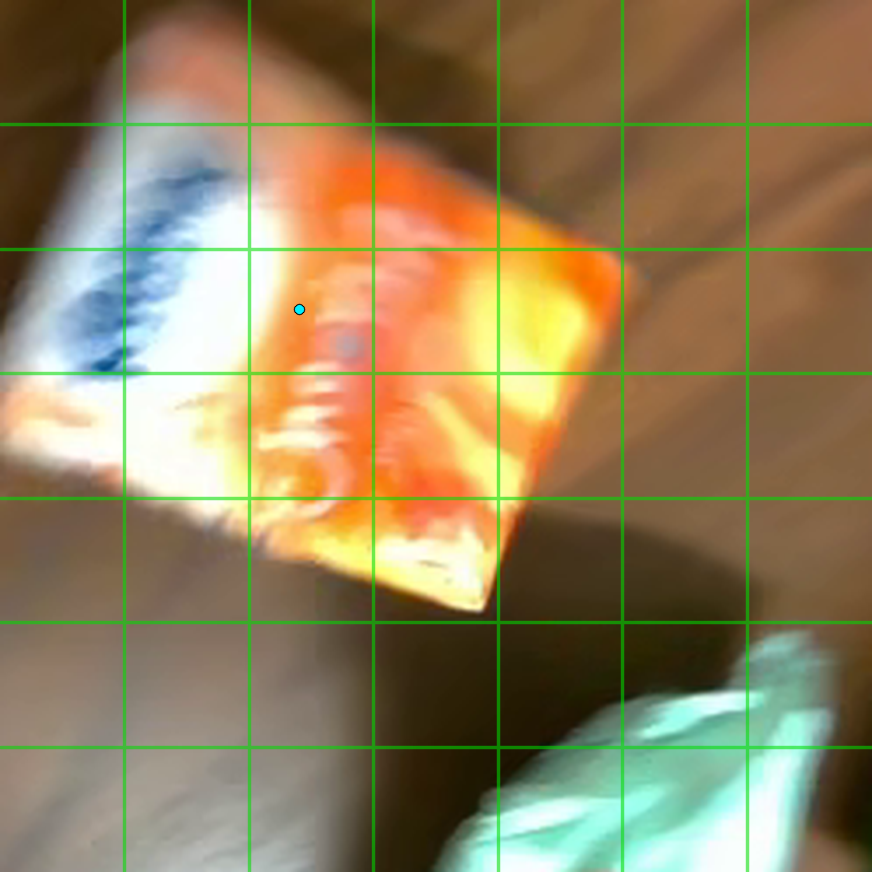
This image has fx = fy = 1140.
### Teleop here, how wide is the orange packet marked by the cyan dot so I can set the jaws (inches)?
2.9

